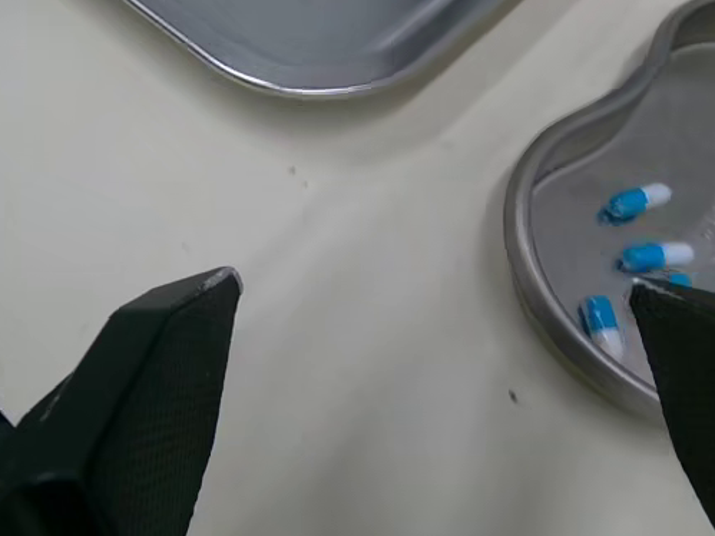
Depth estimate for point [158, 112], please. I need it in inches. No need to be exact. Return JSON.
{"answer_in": 7}
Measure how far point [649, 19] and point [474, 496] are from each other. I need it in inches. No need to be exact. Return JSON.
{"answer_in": 7}
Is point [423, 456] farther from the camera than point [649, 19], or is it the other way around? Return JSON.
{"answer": "point [649, 19]"}
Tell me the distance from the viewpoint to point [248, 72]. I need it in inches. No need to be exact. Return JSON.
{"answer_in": 6}
